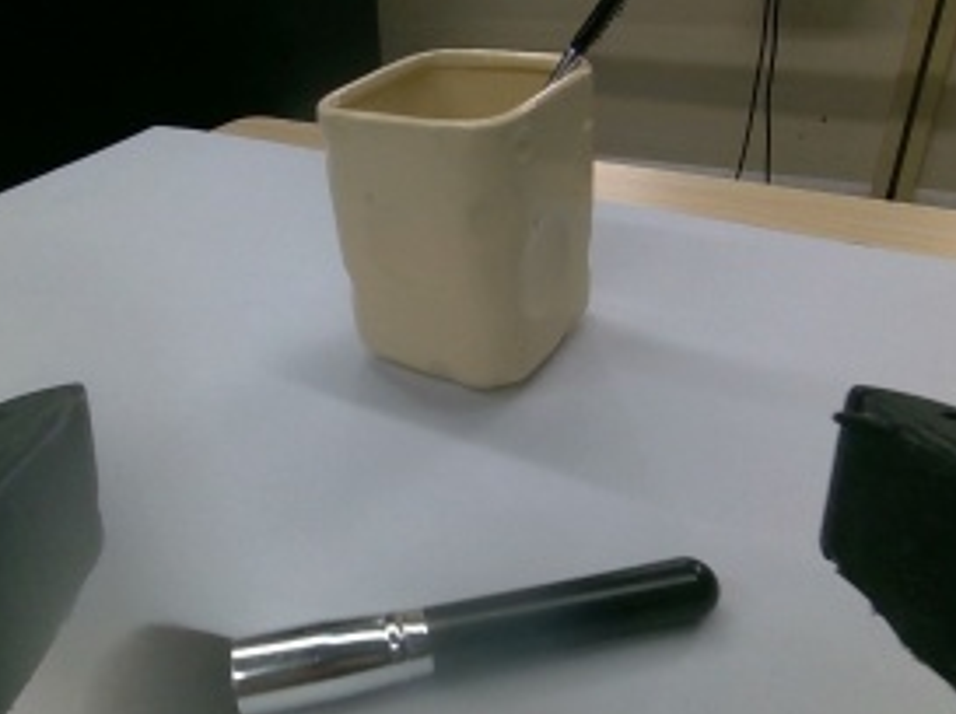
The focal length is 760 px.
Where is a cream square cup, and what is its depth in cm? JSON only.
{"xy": [467, 211], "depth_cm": 24.7}
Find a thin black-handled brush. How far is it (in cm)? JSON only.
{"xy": [593, 26], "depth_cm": 26.3}
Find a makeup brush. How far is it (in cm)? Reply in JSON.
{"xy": [432, 635], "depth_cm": 19.5}
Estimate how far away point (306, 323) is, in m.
0.36
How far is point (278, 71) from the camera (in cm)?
130.2
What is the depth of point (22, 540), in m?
0.07
